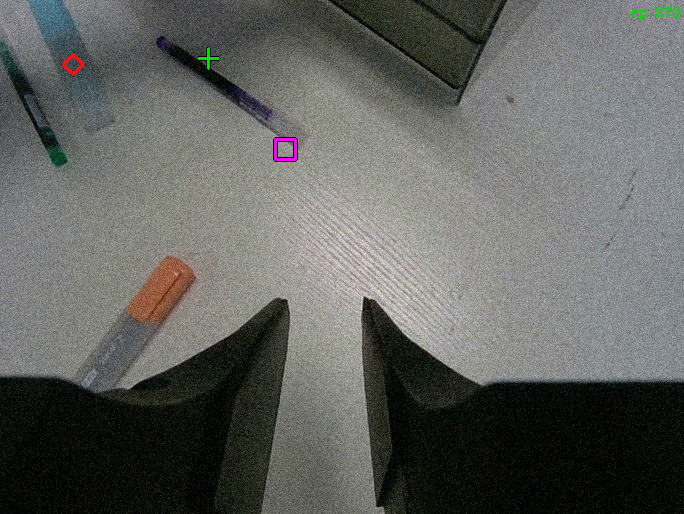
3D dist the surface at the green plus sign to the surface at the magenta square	99mm
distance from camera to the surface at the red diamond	316mm
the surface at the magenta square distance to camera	309mm
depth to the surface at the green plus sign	324mm
